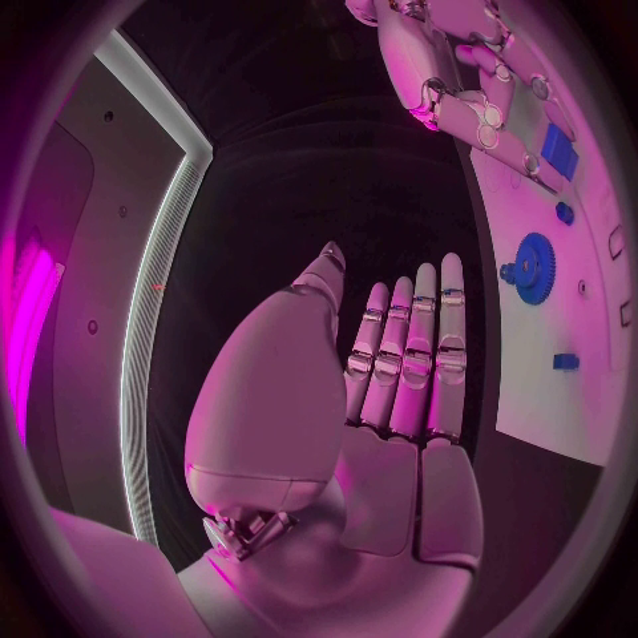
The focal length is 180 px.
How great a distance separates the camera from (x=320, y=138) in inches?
30.07

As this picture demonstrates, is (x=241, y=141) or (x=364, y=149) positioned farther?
(x=241, y=141)

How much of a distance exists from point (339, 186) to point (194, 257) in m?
0.881

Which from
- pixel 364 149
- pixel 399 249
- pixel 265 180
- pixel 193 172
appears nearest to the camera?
pixel 399 249

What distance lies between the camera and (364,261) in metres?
0.575

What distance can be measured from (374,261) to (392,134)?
21.83 inches

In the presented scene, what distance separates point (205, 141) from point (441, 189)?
1.683 metres

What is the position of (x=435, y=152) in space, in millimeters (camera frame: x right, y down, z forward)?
(479, -570, 561)

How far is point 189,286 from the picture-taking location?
881 mm

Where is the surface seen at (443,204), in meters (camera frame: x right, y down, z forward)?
(0.432, -0.332, 0.519)

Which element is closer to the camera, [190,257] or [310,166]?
[310,166]

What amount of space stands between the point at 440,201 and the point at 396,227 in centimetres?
20.0

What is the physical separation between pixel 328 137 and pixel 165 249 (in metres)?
1.198

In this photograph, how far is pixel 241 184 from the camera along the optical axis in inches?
35.38

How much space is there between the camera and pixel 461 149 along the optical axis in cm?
26.7

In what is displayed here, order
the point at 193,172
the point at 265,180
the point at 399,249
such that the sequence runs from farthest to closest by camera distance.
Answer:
the point at 193,172, the point at 265,180, the point at 399,249

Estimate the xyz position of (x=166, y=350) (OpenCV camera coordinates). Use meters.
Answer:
(-0.950, 0.149, 0.872)

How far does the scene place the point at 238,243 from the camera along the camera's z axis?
0.793 meters

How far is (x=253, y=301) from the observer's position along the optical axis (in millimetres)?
697

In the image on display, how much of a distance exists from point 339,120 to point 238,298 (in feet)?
2.959

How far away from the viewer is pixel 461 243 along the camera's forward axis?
0.476 meters

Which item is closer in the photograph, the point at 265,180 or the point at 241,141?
the point at 265,180

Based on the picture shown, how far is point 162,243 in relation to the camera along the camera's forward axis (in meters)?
0.941
